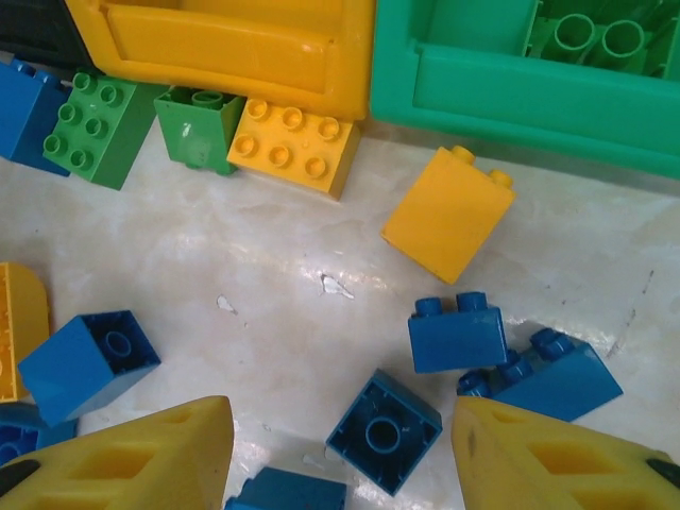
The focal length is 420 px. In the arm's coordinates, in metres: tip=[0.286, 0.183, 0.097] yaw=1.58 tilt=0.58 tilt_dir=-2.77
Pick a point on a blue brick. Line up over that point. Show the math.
Blue brick: pixel (388, 429)
Spot straight below the gripper: (387, 359)
Error right in the image ~ 0.002 m
Error up in the image ~ -0.025 m
Image right, in the arm's axes = (cos(yaw), sin(yaw)) = (cos(1.58), sin(1.58)) = (-0.009, 1.000)
Image up, in the arm's axes = (-sin(yaw), cos(yaw)) = (-1.000, -0.009)
Move = error right * image right + error up * image up = 0.002 * (-0.009, 1.000) + (-0.025) * (-1.000, -0.009) = (0.025, 0.002) m
Target = tip + move = (0.286, 0.183) + (0.025, 0.002) = (0.311, 0.185) m
Distance to move = sqrt(0.025**2 + 0.002**2) = 0.025 m
Lined up already (within 0.02 m)? 0.025 >= 0.02, so no
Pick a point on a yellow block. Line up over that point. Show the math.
Yellow block: pixel (452, 209)
Spot straight below the gripper: (387, 359)
Error right in the image ~ 0.028 m
Error up in the image ~ 0.056 m
Image right, in the arm's axes = (cos(yaw), sin(yaw)) = (cos(1.58), sin(1.58)) = (-0.009, 1.000)
Image up, in the arm's axes = (-sin(yaw), cos(yaw)) = (-1.000, -0.009)
Move = error right * image right + error up * image up = 0.028 * (-0.009, 1.000) + 0.056 * (-1.000, -0.009) = (-0.056, 0.027) m
Target = tip + move = (0.286, 0.183) + (-0.056, 0.027) = (0.230, 0.210) m
Distance to move = sqrt((-0.056)**2 + 0.027**2) = 0.062 m
Lined up already (within 0.02 m)? 0.062 >= 0.02, so no
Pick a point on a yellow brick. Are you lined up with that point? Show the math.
Yellow brick: pixel (305, 149)
Spot straight below the gripper: (387, 359)
Error right in the image ~ -0.029 m
Error up in the image ~ 0.086 m
Image right, in the arm's axes = (cos(yaw), sin(yaw)) = (cos(1.58), sin(1.58)) = (-0.009, 1.000)
Image up, in the arm's axes = (-sin(yaw), cos(yaw)) = (-1.000, -0.009)
Move = error right * image right + error up * image up = -0.029 * (-0.009, 1.000) + 0.086 * (-1.000, -0.009) = (-0.086, -0.030) m
Target = tip + move = (0.286, 0.183) + (-0.086, -0.030) = (0.200, 0.153) m
Distance to move = sqrt((-0.086)**2 + (-0.030)**2) = 0.091 m
Lined up (within 0.02 m)? 0.091 >= 0.02, so no
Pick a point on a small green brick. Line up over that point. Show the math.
Small green brick: pixel (96, 140)
Spot straight below the gripper: (387, 359)
Error right in the image ~ -0.129 m
Error up in the image ~ 0.098 m
Image right, in the arm's axes = (cos(yaw), sin(yaw)) = (cos(1.58), sin(1.58)) = (-0.009, 1.000)
Image up, in the arm's axes = (-sin(yaw), cos(yaw)) = (-1.000, -0.009)
Move = error right * image right + error up * image up = -0.129 * (-0.009, 1.000) + 0.098 * (-1.000, -0.009) = (-0.097, -0.130) m
Target = tip + move = (0.286, 0.183) + (-0.097, -0.130) = (0.189, 0.053) m
Distance to move = sqrt((-0.097)**2 + (-0.130)**2) = 0.162 m
Lined up already (within 0.02 m)? 0.162 >= 0.02, so no
